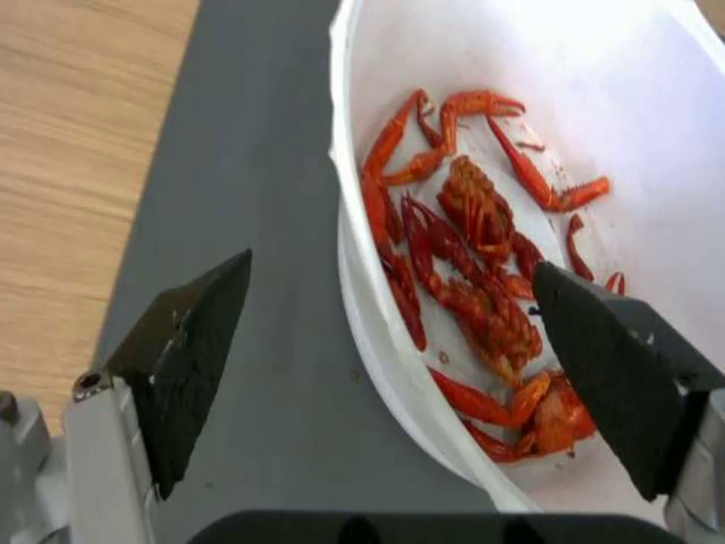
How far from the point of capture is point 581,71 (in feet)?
0.731

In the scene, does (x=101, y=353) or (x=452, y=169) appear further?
(x=452, y=169)

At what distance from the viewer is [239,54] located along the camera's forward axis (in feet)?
0.780

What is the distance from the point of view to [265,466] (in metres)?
0.170

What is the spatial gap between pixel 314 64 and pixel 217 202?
0.103m

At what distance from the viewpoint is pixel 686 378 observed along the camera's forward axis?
0.073 m

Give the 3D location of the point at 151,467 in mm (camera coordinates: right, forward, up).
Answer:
(-45, 79, -31)

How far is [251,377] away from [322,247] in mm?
67

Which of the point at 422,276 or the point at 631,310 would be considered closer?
the point at 631,310

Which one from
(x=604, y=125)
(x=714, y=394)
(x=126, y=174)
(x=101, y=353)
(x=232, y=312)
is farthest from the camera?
(x=604, y=125)

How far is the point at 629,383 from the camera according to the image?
0.277ft

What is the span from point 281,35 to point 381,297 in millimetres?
197

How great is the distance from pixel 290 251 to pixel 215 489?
0.095 meters

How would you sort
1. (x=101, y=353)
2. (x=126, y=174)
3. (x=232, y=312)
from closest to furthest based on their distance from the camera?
(x=232, y=312) → (x=101, y=353) → (x=126, y=174)

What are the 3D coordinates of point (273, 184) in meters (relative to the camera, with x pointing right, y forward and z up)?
(-0.052, 0.216, 0.039)

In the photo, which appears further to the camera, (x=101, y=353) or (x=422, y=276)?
(x=422, y=276)

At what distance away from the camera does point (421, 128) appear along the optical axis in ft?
0.783

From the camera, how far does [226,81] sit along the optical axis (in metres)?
0.229

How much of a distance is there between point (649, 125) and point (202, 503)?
0.284 m

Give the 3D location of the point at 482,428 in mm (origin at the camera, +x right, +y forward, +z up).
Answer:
(68, 204, -65)

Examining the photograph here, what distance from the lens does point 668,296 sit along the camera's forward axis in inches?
8.30

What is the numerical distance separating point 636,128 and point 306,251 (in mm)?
205

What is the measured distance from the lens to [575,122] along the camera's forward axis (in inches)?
9.39
